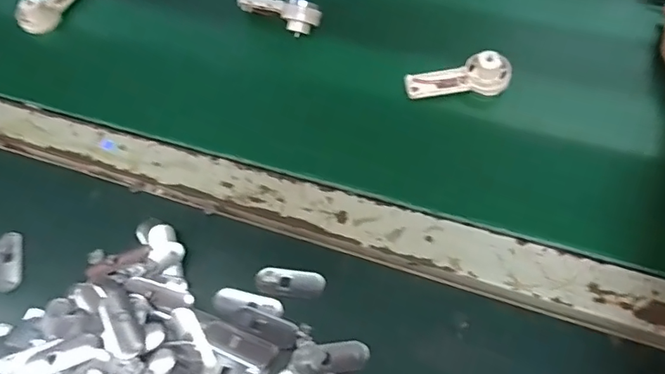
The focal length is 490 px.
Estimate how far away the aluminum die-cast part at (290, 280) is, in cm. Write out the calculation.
Opposite edges: (254, 279), (325, 286)
Physical size ≈ 5.3 cm
Size in pixels = sqrt((325 - 254)^2 + (286 - 279)^2) = 71 px
Depth = focal length * physical size / size in pixels = 490 * 5.3 / 71 = 36.6 cm
